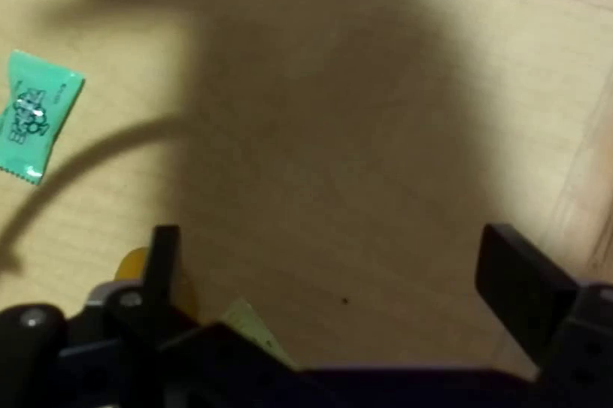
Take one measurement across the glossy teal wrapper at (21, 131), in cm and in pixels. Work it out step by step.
True span: about 5.7 cm
Edge pixels: (5, 171), (49, 63)
Span in the image = sqrt((49 - 5)^2 + (171 - 63)^2) = 117 px
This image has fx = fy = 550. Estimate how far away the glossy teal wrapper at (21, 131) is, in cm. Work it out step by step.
Distance = focal length * true span / span in the image = 550 * 5.7 / 117 = 26.8 cm
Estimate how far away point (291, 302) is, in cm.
23.5
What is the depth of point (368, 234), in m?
0.237
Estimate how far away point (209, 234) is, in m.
0.248
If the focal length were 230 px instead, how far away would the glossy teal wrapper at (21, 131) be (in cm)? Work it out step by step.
Distance = focal length * true span / span in the image = 230 * 5.7 / 117 = 11.2 cm
